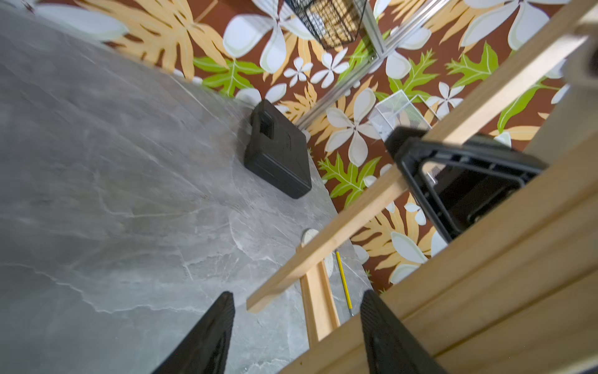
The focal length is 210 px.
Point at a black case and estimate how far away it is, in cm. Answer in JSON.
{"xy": [277, 155], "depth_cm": 50.7}
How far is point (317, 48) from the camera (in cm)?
61.6
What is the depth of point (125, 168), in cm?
29.9
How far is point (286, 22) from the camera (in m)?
0.51
